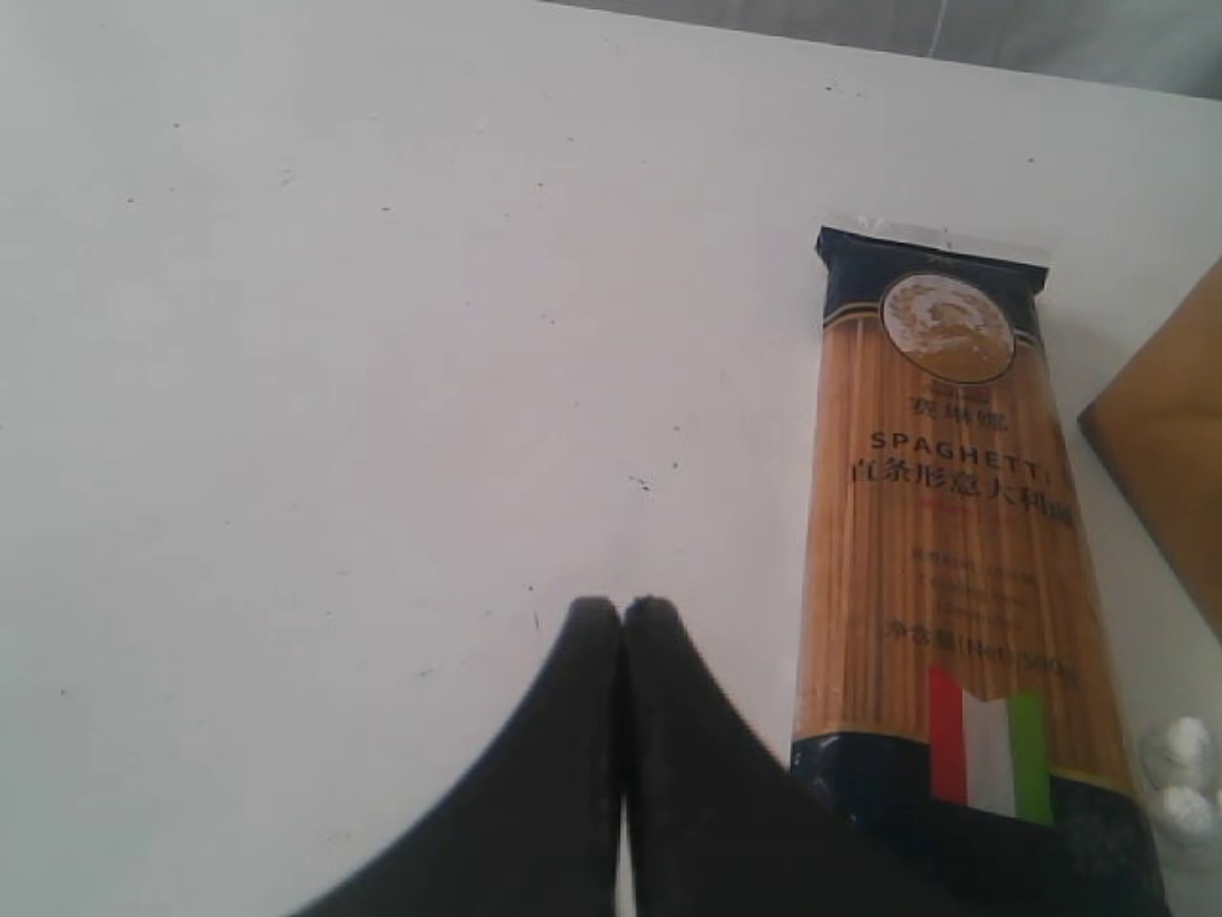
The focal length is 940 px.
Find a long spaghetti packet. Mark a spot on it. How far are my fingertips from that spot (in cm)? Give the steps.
Where the fingertips would meet: at (621, 666), depth ≈ 12.0 cm
Long spaghetti packet: at (957, 726), depth ≈ 24.2 cm
Forward = object depth - fingertip depth = 24.2 - 12.0 = 12.2 cm
Right of the fingertips ≈ 8.7 cm
Down from the fingertips ≈ 4.7 cm
Distance = √(forward² + right² + down²) = √(12.2² + 8.7² + 4.7²) = 15.7 cm
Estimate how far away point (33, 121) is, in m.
0.497
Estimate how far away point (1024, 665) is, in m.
0.257
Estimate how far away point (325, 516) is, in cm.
31.1
